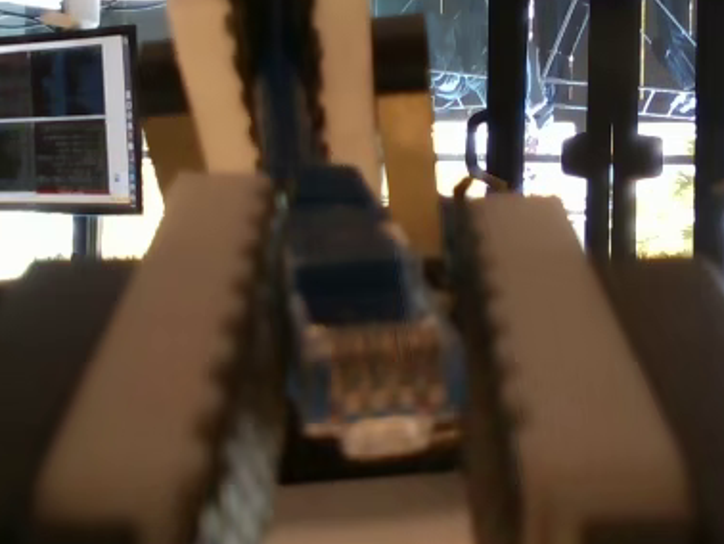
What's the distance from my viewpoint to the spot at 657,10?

99.9 in

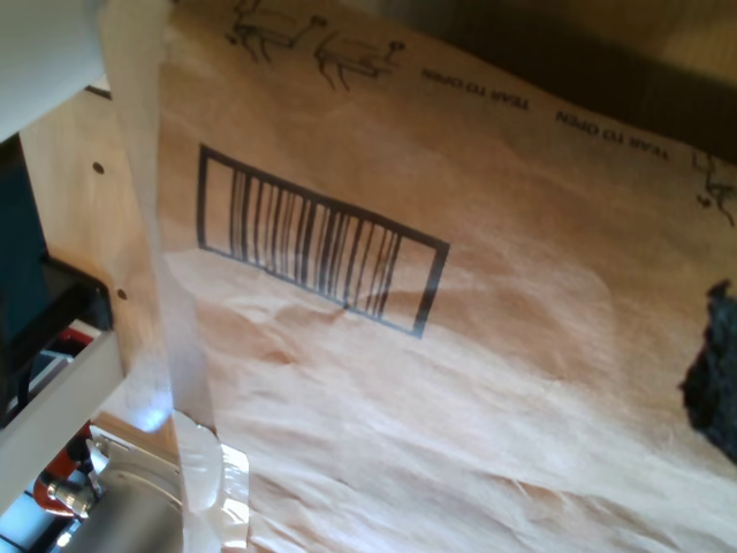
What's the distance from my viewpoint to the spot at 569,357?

7.4 in

